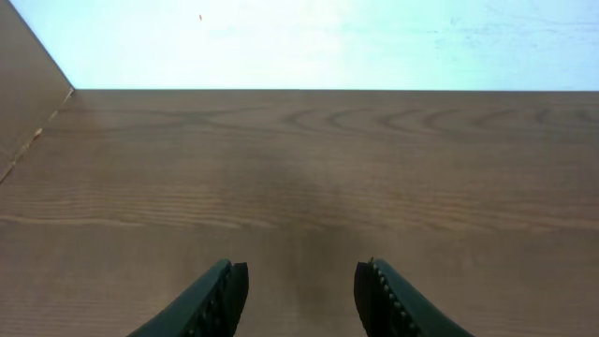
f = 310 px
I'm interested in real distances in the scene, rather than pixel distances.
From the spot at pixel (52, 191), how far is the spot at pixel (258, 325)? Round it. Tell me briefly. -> It comes to 44 cm.
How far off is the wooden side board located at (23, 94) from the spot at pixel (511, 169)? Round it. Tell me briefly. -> The distance is about 95 cm.
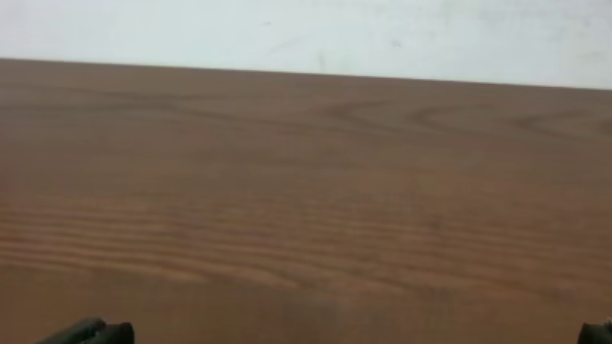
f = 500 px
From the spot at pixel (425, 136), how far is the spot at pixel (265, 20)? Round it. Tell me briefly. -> It comes to 24 cm.
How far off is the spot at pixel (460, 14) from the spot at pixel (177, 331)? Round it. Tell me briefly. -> The distance is about 46 cm.
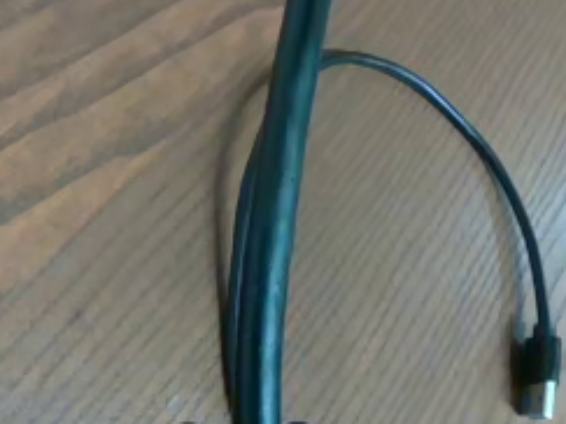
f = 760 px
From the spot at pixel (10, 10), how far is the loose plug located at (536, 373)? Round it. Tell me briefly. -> It comes to 22 cm.
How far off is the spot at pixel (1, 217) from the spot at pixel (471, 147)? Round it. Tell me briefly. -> The distance is about 19 cm.
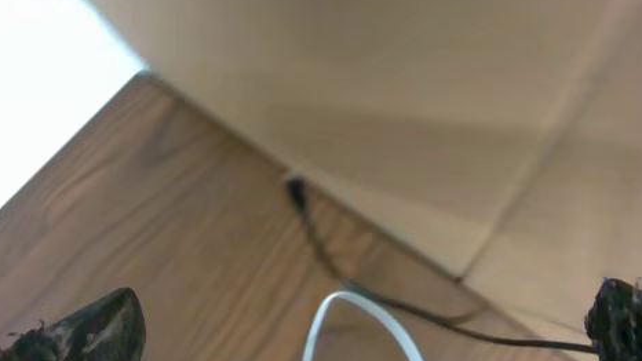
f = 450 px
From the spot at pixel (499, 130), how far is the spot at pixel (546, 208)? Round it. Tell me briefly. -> It comes to 5 cm.
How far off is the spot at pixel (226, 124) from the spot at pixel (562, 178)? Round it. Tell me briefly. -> The distance is about 36 cm.
